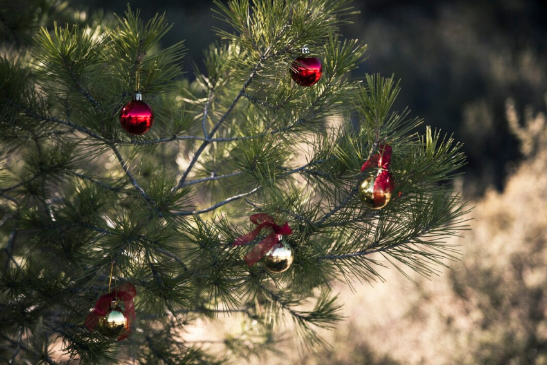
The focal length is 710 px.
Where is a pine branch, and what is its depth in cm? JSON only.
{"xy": [218, 125], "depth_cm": 135.4}
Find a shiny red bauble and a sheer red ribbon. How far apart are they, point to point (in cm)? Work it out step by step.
Shiny red bauble: at (136, 116), depth ≈ 122.8 cm
Sheer red ribbon: at (383, 174), depth ≈ 117.6 cm
Difference in the image plane ≈ 43.2 cm
Depth difference = 122.8 - 117.6 = 5.2 cm
Total distance = √(difference in the image plane² + depth difference²) = √(43.2² + 5.2²) = 43.5 cm
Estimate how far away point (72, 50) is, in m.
1.197
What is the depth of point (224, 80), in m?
1.580
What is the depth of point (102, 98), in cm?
128.1
